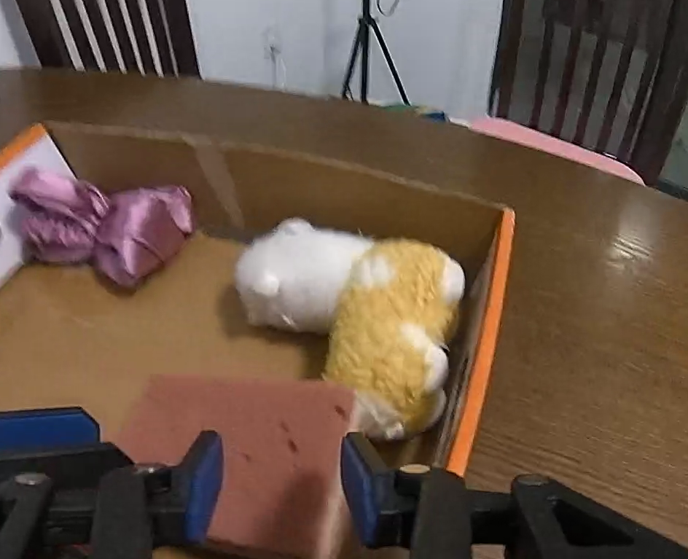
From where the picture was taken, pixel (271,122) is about 48.1 cm away.
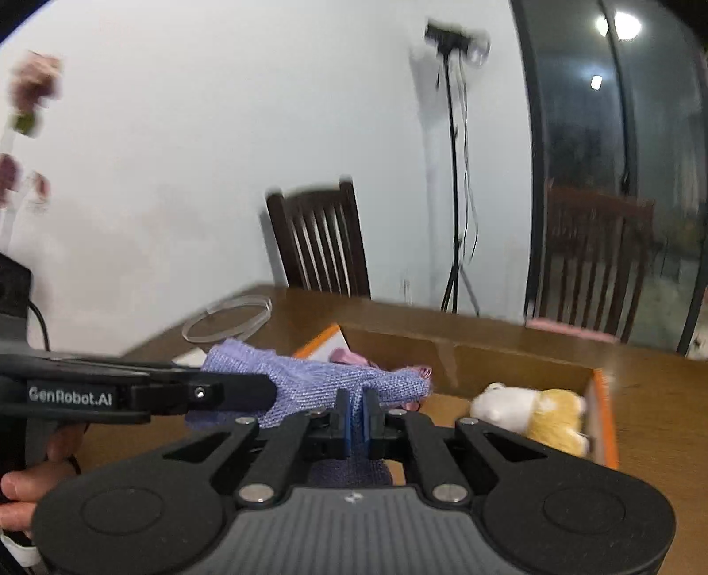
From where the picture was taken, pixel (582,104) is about 115.3 cm away.
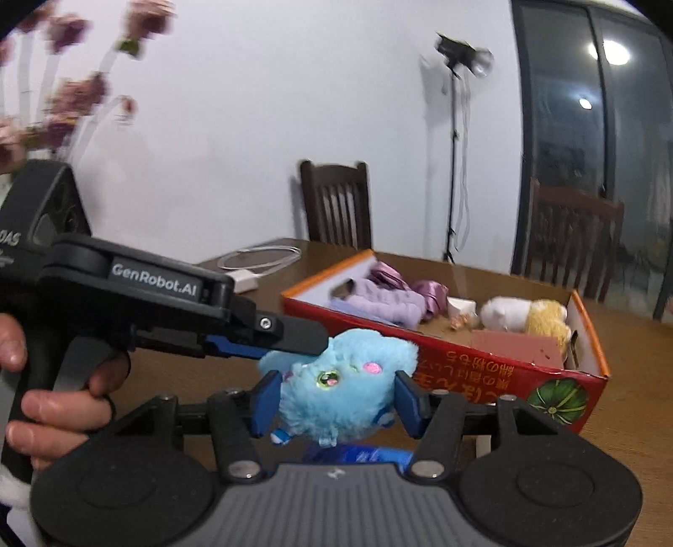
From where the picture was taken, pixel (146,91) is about 45.9 cm away.
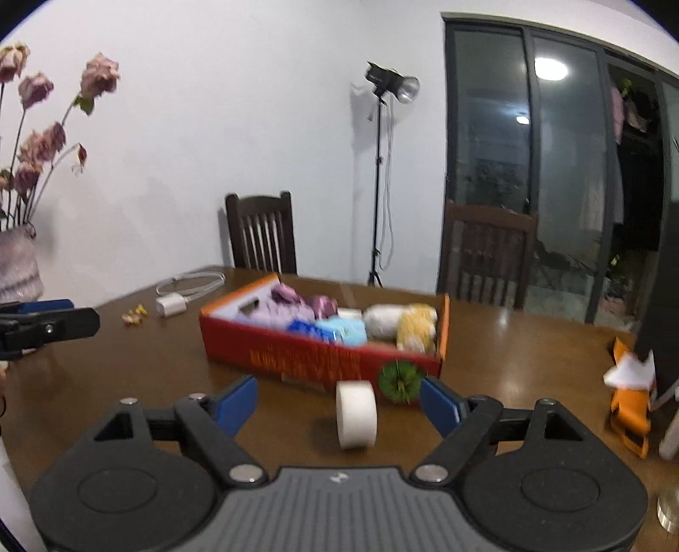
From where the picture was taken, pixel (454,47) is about 149.0 cm away.
